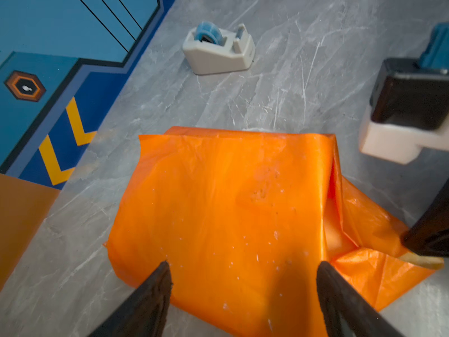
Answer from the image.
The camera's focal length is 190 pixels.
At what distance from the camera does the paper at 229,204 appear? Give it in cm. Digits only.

14.4

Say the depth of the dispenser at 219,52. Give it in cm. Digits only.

30.7

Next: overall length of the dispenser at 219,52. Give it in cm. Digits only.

12.1

